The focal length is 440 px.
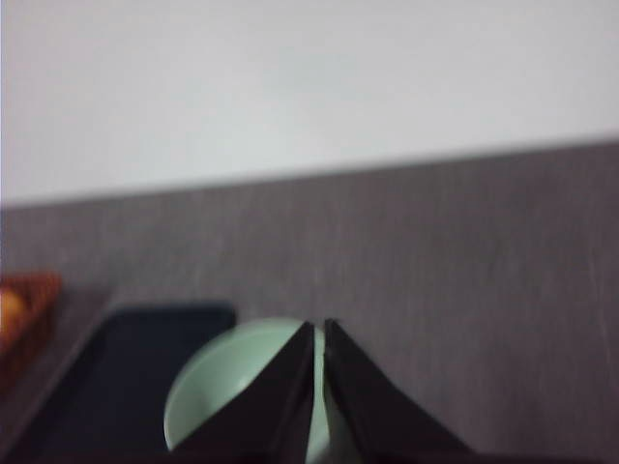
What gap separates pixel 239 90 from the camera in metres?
0.683

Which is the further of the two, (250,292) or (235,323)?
(250,292)

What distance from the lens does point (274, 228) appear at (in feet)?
2.033

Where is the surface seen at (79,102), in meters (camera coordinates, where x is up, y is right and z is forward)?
(0.212, -0.395, 0.729)

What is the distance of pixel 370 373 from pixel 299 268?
1.449ft

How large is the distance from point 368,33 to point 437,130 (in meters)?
0.178

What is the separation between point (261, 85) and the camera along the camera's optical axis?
67.4 centimetres

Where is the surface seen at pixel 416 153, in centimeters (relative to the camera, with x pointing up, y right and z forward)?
(12.6, 15.9, 70.6)

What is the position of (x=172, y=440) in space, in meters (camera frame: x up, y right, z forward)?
(-0.148, -0.102, 0.310)

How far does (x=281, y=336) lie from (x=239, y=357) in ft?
0.136

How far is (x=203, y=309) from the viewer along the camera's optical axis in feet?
1.616

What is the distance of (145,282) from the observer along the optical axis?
1.864 ft

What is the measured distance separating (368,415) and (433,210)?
0.531m

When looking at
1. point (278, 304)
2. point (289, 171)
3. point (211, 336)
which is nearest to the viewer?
point (211, 336)

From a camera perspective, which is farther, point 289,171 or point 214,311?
point 289,171

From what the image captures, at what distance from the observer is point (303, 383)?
91mm

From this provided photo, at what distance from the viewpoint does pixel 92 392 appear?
0.426 m

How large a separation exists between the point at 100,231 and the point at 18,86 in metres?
0.281

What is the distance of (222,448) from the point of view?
0.067 metres

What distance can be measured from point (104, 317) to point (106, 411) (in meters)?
0.144

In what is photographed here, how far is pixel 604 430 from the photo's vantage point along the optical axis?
1.027 ft

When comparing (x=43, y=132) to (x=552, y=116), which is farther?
(x=43, y=132)

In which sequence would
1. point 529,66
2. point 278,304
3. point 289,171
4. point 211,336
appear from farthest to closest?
point 289,171
point 529,66
point 278,304
point 211,336
